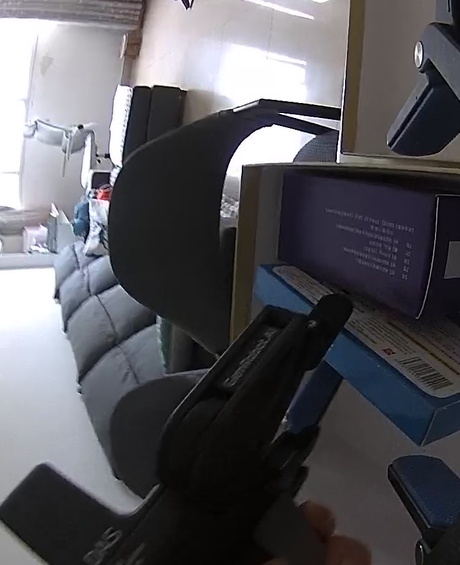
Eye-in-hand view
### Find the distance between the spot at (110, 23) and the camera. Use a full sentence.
The image puts the spot at (110, 23) at a depth of 392 cm.

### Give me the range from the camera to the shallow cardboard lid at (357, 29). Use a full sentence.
Along the camera's viewing axis, the shallow cardboard lid at (357, 29) is 31 cm out.

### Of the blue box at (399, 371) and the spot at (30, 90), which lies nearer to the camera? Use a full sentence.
Of the two, the blue box at (399, 371) and the spot at (30, 90), the one nearest the camera is the blue box at (399, 371).

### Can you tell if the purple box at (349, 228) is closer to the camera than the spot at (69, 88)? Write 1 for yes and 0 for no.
1

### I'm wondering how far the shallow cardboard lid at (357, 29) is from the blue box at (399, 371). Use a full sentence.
The vector from the blue box at (399, 371) to the shallow cardboard lid at (357, 29) has a length of 26 cm.

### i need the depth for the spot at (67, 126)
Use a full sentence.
The spot at (67, 126) appears at a camera distance of 411 cm.

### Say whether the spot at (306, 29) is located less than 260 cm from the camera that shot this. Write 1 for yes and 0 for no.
1

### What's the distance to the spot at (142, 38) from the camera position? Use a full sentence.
Seen from the camera, the spot at (142, 38) lies at a depth of 402 cm.

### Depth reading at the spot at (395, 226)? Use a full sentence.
In camera coordinates, the spot at (395, 226) has a depth of 23 cm.

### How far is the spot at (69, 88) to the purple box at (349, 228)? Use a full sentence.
A straight line from the spot at (69, 88) to the purple box at (349, 228) would be 450 cm long.

